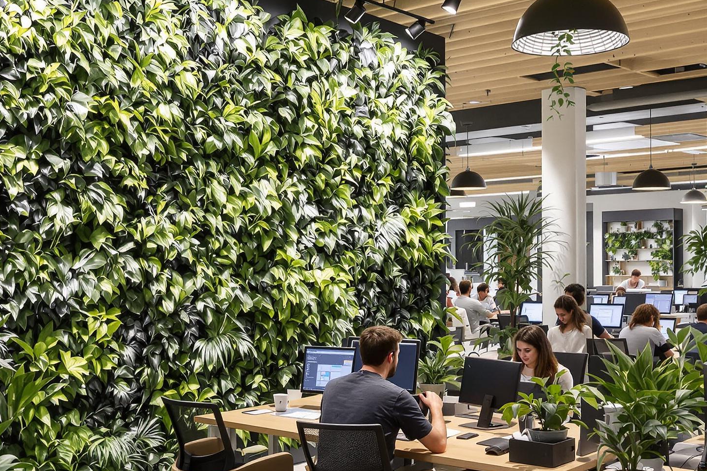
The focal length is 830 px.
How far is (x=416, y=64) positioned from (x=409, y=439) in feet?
14.7

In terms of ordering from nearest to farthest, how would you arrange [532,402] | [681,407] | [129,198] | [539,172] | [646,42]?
1. [681,407]
2. [532,402]
3. [129,198]
4. [646,42]
5. [539,172]

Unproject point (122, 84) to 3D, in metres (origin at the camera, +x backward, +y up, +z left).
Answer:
(-5.85, 1.01, 1.55)

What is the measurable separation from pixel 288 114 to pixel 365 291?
170cm

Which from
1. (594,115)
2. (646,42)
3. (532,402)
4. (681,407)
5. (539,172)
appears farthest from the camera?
(539,172)

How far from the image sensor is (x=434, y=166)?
7929mm

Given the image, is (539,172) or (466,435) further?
(539,172)

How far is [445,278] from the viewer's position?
8044mm

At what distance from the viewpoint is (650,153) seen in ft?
48.5

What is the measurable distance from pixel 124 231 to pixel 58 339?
841 millimetres

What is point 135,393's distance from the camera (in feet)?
19.5

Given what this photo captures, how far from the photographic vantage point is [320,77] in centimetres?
706

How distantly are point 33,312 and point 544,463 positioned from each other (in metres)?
3.37

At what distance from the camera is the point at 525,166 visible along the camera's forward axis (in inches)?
695

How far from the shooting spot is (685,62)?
8908 millimetres

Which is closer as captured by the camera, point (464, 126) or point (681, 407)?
point (681, 407)

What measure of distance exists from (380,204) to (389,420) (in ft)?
12.0

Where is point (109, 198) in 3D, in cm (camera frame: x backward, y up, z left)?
(-576, 25, 161)

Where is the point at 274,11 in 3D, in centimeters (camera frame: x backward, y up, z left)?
(-698, 183, 64)

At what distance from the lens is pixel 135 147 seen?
19.3 ft

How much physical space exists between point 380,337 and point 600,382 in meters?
1.39

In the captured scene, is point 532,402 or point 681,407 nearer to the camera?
point 681,407

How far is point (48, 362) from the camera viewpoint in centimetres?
538
